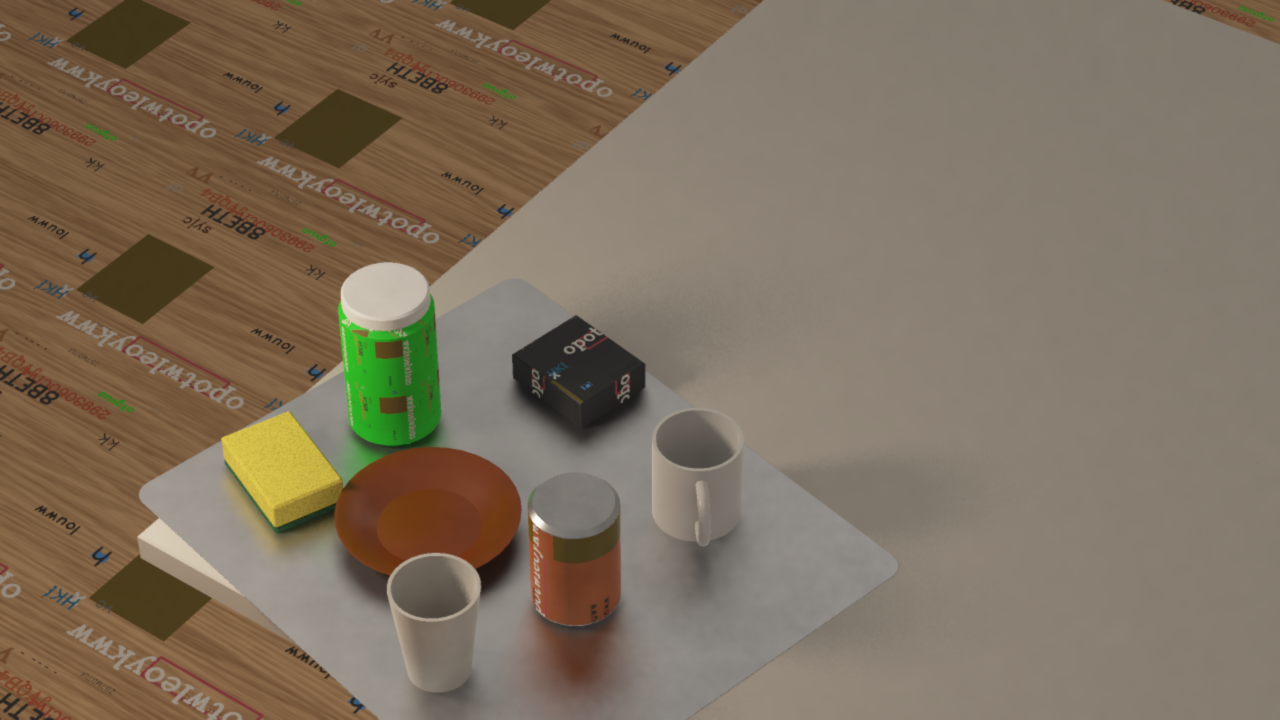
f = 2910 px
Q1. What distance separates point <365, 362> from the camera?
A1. 2.46 metres

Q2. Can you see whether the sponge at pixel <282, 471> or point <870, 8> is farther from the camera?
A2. point <870, 8>

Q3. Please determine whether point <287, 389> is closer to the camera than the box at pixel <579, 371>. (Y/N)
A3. N

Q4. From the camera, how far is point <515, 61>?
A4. 4.21 metres

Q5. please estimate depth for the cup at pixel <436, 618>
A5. 2.25 metres

